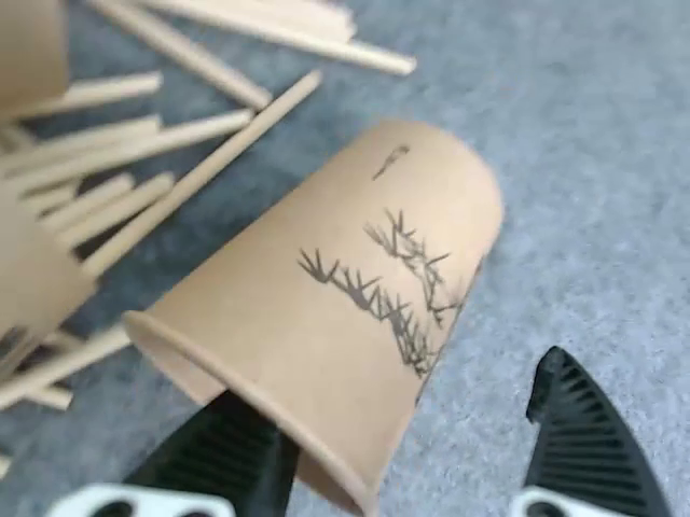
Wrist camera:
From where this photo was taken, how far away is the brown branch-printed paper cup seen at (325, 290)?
0.099 m
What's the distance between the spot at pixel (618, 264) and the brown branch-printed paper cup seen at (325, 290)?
0.187 m
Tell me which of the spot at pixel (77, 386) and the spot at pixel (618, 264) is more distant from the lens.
The spot at pixel (618, 264)
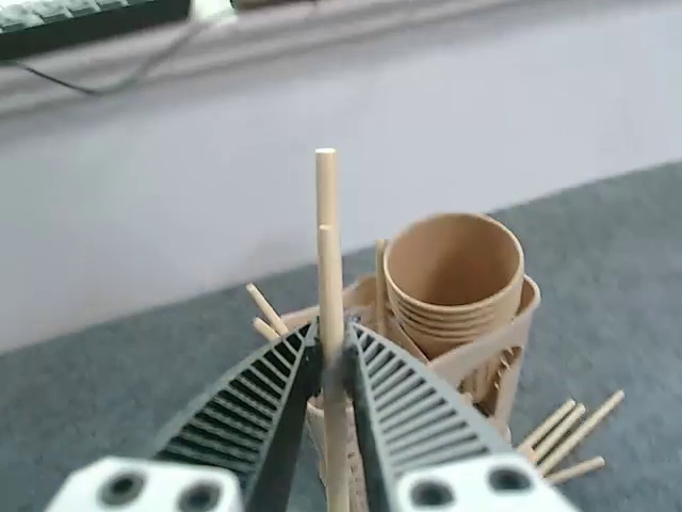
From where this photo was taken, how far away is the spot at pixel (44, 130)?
0.398 m
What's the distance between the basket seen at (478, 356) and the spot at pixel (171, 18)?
0.314 m
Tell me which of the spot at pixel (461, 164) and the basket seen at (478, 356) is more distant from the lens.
The spot at pixel (461, 164)
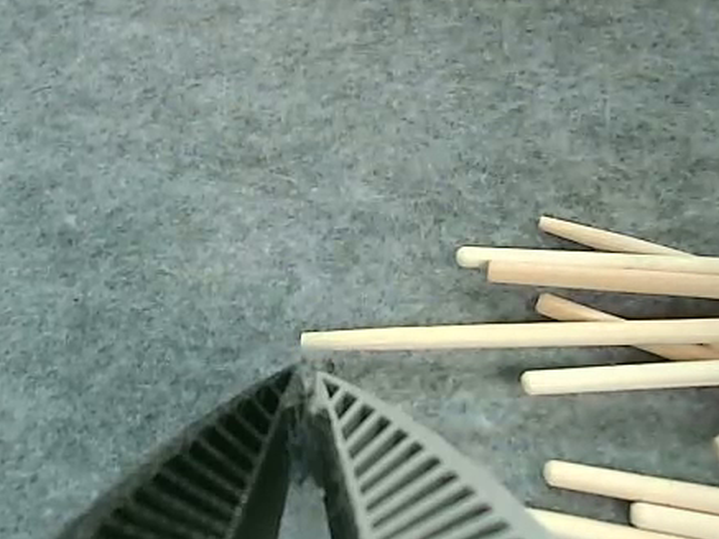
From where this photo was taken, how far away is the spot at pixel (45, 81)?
0.248 m
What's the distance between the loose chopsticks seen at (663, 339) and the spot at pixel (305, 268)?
0.091 m
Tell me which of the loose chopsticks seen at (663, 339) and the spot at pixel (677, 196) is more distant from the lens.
The spot at pixel (677, 196)
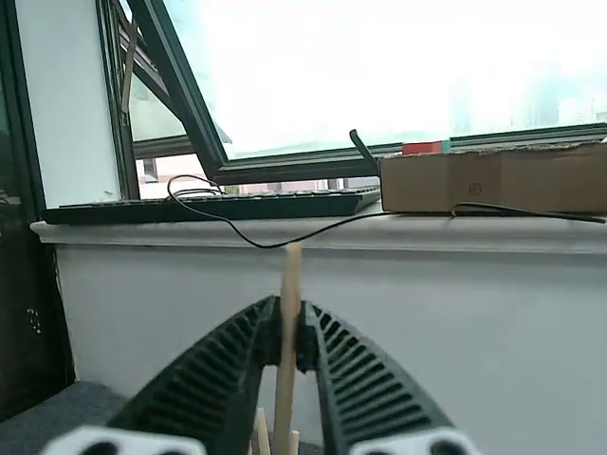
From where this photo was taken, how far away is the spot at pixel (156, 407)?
0.084 m
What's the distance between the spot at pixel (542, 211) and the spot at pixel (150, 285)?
0.474 m
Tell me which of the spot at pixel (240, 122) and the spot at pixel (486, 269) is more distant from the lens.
The spot at pixel (240, 122)
